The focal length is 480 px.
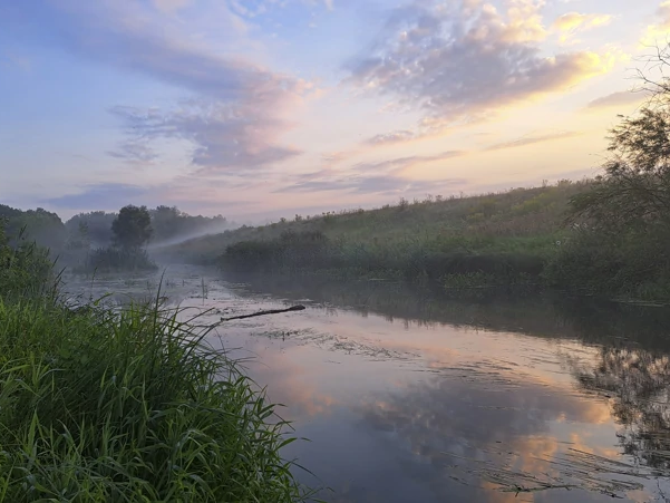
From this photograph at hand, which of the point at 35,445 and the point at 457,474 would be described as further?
the point at 457,474

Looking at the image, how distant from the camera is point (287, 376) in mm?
7042

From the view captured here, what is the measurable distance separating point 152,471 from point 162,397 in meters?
0.61

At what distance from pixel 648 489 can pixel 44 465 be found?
4.31m

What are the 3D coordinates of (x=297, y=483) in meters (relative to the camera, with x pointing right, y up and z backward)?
(-0.30, -1.80, -3.68)

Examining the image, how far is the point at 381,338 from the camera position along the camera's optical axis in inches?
392

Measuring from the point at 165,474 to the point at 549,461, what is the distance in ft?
11.2

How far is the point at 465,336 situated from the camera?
10.1 meters

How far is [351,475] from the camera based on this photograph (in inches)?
164

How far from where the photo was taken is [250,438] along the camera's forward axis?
3.36 m

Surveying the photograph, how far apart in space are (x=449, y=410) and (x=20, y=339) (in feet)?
15.1

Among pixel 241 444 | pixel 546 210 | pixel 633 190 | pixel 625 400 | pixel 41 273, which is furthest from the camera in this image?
pixel 546 210

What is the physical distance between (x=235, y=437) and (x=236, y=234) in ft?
171

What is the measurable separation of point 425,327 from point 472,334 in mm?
1170

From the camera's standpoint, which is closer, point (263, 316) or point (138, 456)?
point (138, 456)

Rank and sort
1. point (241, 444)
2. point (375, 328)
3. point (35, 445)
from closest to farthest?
1. point (35, 445)
2. point (241, 444)
3. point (375, 328)

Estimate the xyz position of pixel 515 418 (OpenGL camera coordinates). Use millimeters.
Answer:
(1996, -1864, -5504)

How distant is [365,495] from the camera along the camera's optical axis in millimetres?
3834

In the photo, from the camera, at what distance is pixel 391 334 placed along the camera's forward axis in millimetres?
10435

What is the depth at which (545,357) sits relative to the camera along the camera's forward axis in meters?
8.39

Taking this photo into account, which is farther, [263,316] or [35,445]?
[263,316]

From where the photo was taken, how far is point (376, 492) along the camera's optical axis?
390cm

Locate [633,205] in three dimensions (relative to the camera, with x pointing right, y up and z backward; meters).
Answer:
(8.72, 1.34, -14.80)
